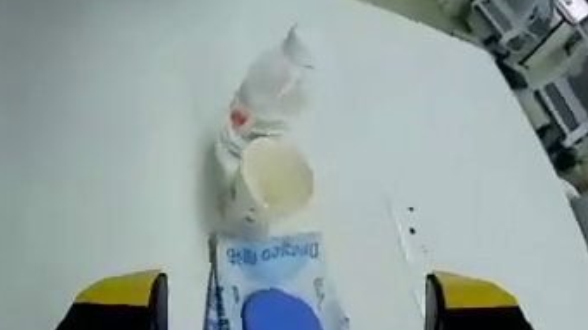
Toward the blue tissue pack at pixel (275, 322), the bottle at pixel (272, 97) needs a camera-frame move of 0.2 cm right, 19.7 cm down and 1.0 cm back.
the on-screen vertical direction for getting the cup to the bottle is up
